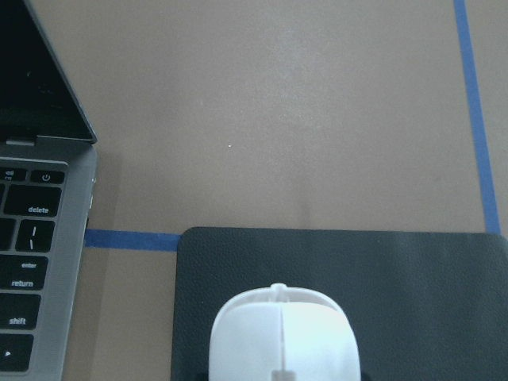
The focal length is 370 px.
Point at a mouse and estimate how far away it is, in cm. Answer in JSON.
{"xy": [278, 332], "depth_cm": 13.2}
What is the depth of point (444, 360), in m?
0.20
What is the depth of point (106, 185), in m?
0.21
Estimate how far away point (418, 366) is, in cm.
20.1
